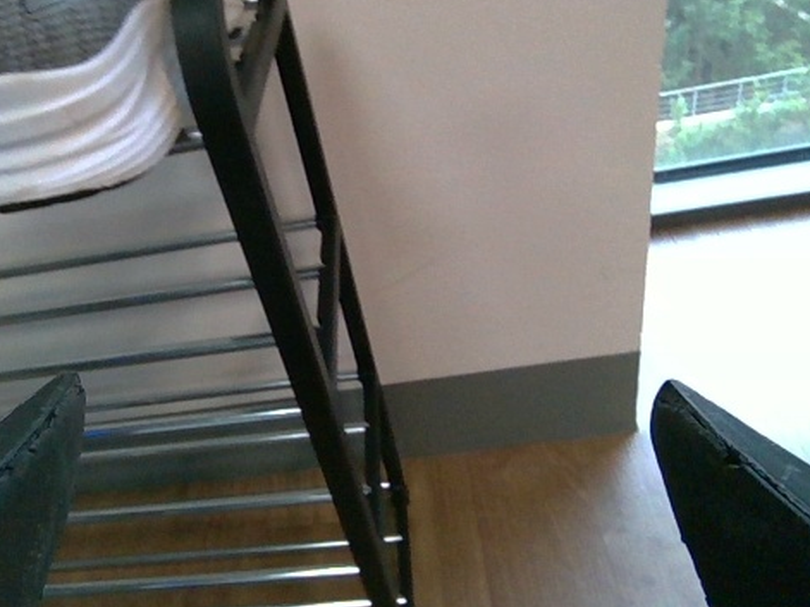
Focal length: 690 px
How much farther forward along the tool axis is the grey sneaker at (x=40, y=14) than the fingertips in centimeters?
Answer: About 15.6 centimetres.
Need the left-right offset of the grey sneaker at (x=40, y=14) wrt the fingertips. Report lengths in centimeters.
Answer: 9.9 centimetres left, approximately.
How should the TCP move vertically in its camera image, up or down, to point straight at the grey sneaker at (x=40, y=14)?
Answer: Looks like up.
